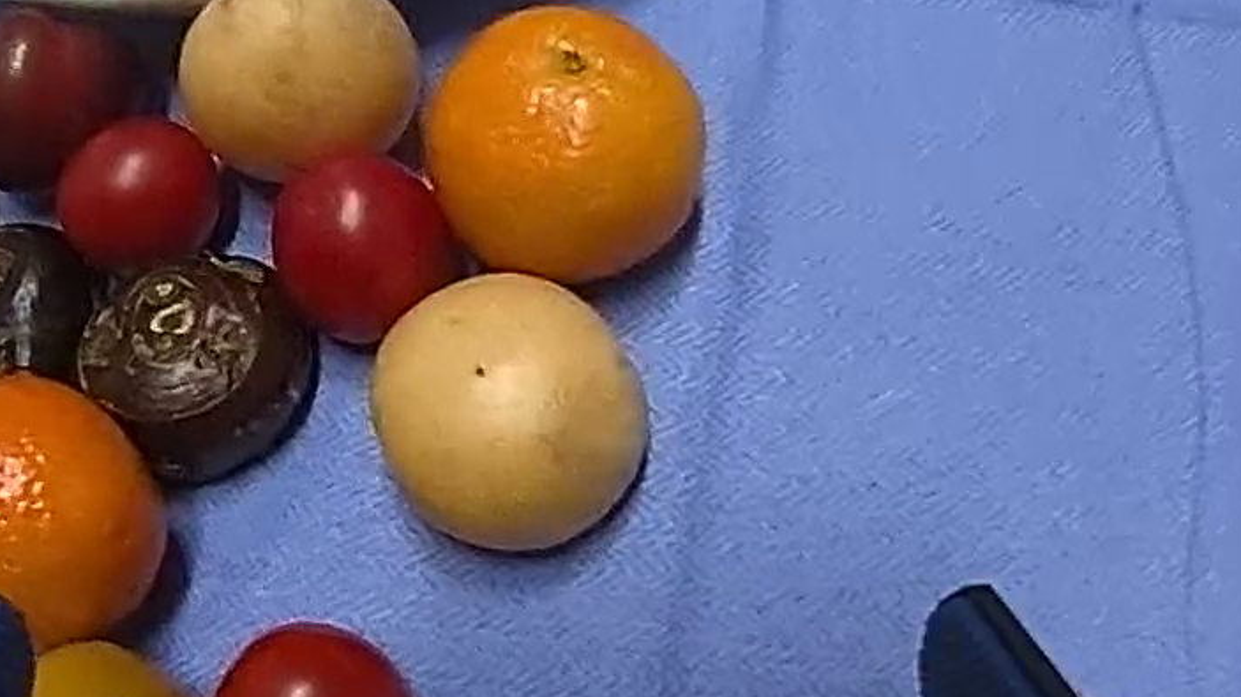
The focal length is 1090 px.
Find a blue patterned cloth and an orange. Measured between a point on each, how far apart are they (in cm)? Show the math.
Blue patterned cloth: at (1229, 230), depth ≈ 17.3 cm
Orange: at (562, 134), depth ≈ 16.9 cm
Difference in the image plane ≈ 13.3 cm
Depth difference = 17.3 - 16.9 = 0.4 cm
Distance = √(difference in the image plane² + depth difference²) = √(13.3² + 0.4²) = 13.3 cm
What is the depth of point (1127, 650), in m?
0.147
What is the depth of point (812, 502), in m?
0.169
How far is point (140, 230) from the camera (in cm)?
19.6
